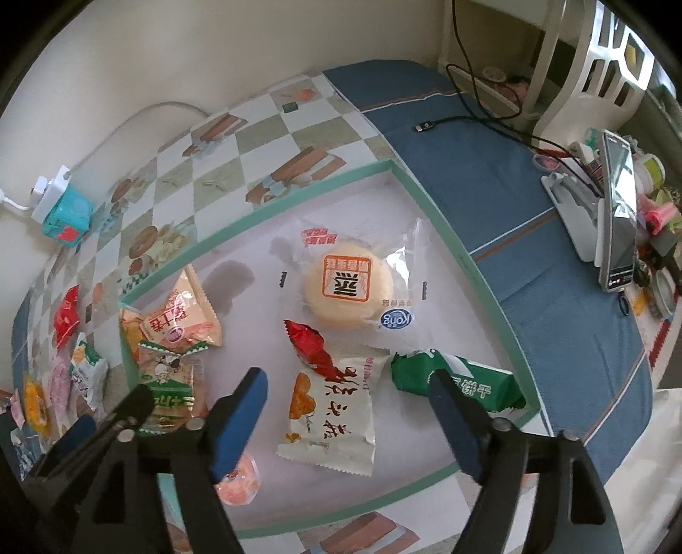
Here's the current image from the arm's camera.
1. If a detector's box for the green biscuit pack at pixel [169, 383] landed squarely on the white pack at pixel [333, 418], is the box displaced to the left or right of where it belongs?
right
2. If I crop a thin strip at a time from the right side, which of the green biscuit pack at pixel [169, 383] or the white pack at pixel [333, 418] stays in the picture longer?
the green biscuit pack
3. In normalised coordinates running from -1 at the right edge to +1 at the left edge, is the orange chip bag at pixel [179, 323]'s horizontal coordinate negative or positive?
positive
